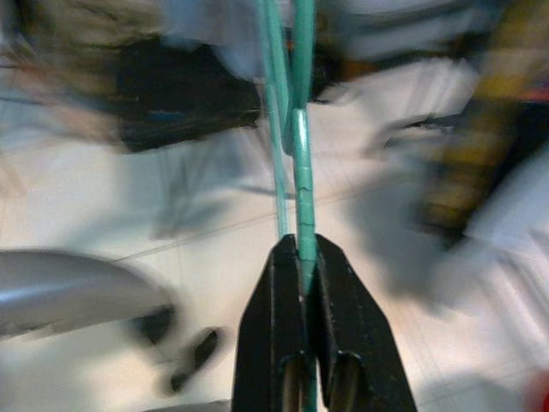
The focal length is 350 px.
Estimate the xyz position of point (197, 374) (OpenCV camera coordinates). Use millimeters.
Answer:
(-190, 429, 857)

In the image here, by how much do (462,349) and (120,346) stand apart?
2.806 feet

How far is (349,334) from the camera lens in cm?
6.7

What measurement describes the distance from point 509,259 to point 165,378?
0.931 metres

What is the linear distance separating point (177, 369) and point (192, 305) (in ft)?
0.522

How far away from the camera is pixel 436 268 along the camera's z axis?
916 mm

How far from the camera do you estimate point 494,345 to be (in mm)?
832

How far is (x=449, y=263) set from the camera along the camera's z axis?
909mm

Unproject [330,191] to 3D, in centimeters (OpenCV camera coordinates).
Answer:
(16.9, -2.7, 105.7)

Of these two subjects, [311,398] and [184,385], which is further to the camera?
[184,385]

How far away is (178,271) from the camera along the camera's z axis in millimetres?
1021

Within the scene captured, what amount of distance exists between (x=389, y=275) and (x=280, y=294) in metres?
0.909

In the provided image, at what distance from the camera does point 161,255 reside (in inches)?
41.66

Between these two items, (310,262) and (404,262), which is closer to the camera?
(310,262)

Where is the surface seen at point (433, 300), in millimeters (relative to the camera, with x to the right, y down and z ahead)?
(402, 253, 879)

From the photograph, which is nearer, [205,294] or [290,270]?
[290,270]

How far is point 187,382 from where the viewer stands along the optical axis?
2.778 ft

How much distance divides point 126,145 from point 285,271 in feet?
2.711

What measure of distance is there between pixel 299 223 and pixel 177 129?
2.610 ft

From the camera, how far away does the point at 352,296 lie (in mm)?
75

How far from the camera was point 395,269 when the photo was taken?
36.25 inches
